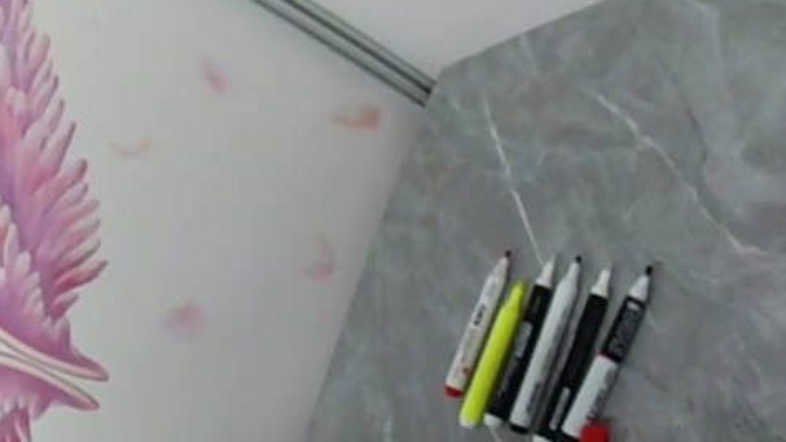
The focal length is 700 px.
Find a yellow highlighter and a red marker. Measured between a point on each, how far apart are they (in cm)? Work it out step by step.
Yellow highlighter: pixel (503, 325), depth ≈ 54.9 cm
Red marker: pixel (595, 437), depth ≈ 43.4 cm
Offset in the image plane ≈ 8.7 cm
Depth offset = 54.9 - 43.4 = 11.5 cm
Total distance = √(offset in the image plane² + depth offset²) = √(8.7² + 11.5²) = 14.4 cm
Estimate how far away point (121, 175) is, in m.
0.698
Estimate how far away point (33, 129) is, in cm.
63.2
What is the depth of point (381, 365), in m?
0.694
